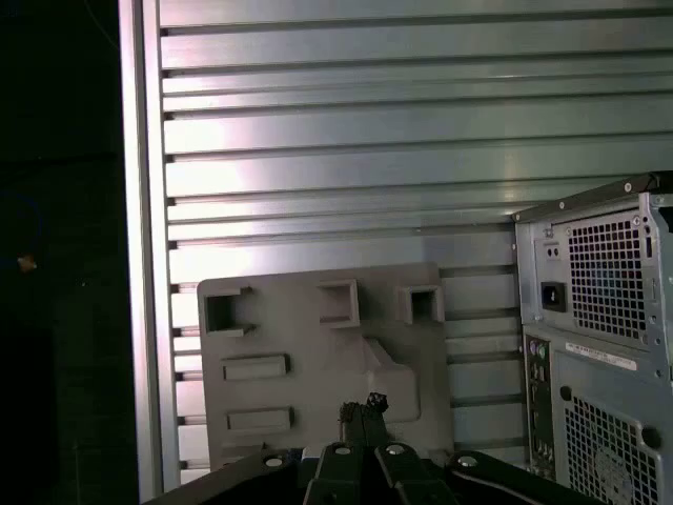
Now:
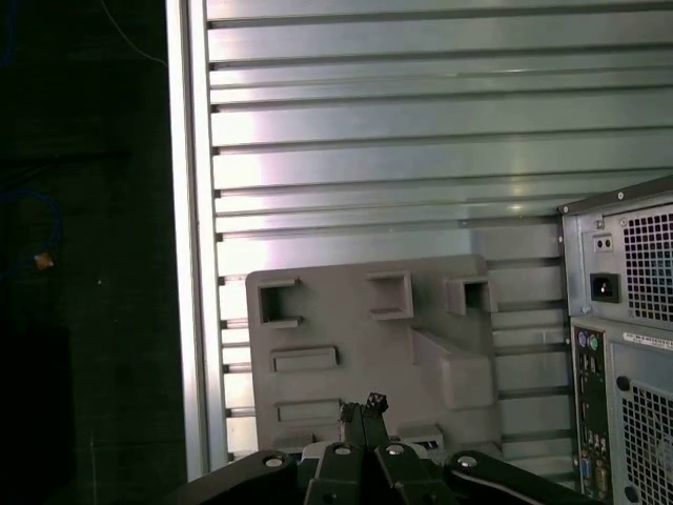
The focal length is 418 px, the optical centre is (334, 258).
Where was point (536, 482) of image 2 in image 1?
on the gripper
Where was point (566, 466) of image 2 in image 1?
hidden
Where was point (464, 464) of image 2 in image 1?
on the gripper
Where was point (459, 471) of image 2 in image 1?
on the gripper
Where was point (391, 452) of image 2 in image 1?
on the gripper
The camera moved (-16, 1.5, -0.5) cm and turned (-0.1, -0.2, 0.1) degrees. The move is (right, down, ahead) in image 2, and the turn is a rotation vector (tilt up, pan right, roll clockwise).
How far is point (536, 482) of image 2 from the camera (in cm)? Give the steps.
Same point in image 1: it moves with the camera, so can't triangulate
Depth by eye ≈ 10.0 cm
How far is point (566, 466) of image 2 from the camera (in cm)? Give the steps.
Same point in image 1: hidden, so can't triangulate
Depth by eye ≈ 37.9 cm
